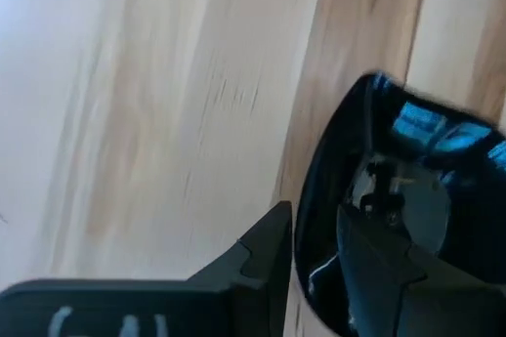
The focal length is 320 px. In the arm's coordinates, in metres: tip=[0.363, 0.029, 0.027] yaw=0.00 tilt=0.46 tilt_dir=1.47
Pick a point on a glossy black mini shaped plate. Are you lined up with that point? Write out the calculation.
Glossy black mini shaped plate: at (436, 200)
Where the gripper would land: (318, 218)
Error right in the picture ≈ 0.044 m
Error up in the picture ≈ 0.006 m
Picture right, in the arm's axes = (cos(yaw), sin(yaw)) = (cos(0.00), sin(0.00)) = (1.000, 0.000)
Picture up, in the arm's axes = (-sin(yaw), cos(yaw)) = (0.000, 1.000)
Move = error right × picture right + error up × picture up = 0.044 × (1.000, 0.000) + 0.006 × (0.000, 1.000) = (0.044, 0.006) m
Target = tip + move = (0.363, 0.029) + (0.044, 0.006) = (0.407, 0.035) m
Distance to move = √(0.044² + 0.006²) = 0.044 m
Lined up (within 0.02 m)? 0.044 ≥ 0.02, so no
